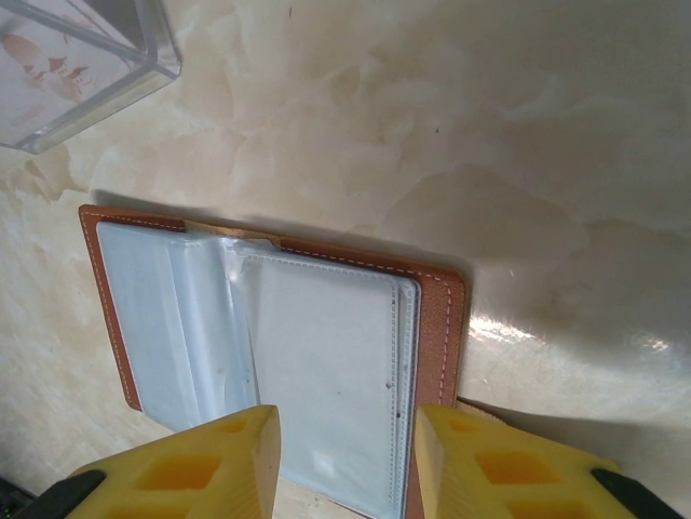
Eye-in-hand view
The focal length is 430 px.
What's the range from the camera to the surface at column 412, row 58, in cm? 9.8cm
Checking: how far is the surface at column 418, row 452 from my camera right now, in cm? 9.1cm
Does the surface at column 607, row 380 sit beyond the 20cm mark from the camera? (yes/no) no
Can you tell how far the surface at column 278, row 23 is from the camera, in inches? 4.4in
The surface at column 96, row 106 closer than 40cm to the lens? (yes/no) yes
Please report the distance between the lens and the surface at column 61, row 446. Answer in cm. 31.3cm
